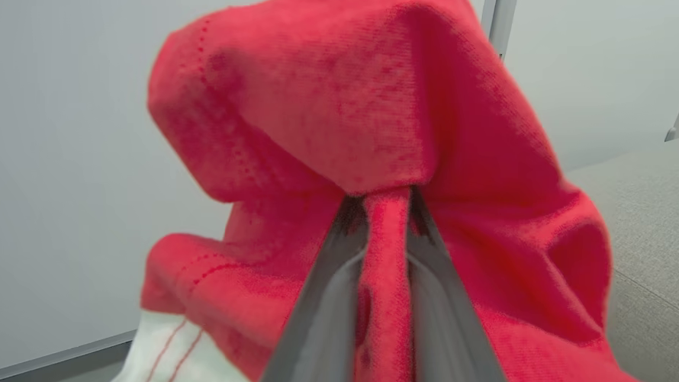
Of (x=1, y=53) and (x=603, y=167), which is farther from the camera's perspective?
(x=603, y=167)

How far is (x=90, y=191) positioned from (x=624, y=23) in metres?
1.151

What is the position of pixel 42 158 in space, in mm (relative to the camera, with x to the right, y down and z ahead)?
(-356, -40, 466)

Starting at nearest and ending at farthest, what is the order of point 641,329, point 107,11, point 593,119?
point 641,329 < point 107,11 < point 593,119

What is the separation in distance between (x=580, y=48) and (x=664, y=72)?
1.504ft

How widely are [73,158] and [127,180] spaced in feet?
0.217

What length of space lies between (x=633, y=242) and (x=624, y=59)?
29.23 inches

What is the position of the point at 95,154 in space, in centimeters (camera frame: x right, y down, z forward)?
(-30.7, -4.7, 49.0)

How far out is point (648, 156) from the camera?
62.8 cm

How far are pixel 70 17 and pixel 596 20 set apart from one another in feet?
3.221

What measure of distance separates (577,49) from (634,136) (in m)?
0.499

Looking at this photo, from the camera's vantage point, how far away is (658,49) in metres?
0.936

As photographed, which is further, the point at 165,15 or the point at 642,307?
the point at 165,15

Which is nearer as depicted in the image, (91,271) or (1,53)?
(1,53)

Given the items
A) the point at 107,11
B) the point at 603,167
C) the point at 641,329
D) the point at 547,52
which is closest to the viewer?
the point at 641,329

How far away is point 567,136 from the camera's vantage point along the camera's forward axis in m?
0.938

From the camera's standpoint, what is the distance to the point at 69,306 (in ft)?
1.861

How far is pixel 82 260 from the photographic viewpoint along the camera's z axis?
1.789 feet

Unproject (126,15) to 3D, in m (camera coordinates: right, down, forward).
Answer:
(-0.244, -0.202, 0.431)

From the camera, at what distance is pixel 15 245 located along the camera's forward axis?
49.8cm

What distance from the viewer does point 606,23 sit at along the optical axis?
31.55 inches

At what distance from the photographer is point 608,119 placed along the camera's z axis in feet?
3.218

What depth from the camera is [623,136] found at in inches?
41.66
